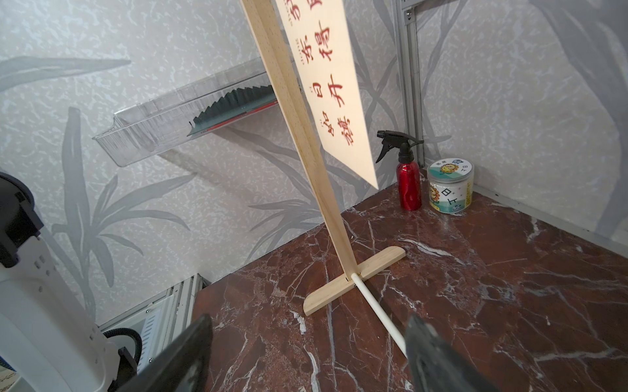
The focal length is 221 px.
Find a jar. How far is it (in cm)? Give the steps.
Pixel: (448, 187)
Opposite edges: (450, 158), (450, 213)
Apparent span = 213 - 158 = 55 px
True span: about 11.3 cm
Depth = focal length * true span / apparent span = 221 * 11.3 / 55 = 45.4 cm
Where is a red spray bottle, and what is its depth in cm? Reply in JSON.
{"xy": [409, 180], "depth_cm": 49.3}
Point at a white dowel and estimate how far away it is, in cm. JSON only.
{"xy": [377, 309], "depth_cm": 35.8}
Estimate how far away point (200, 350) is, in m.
0.083
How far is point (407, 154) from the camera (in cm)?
47.0
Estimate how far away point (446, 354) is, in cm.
6.9
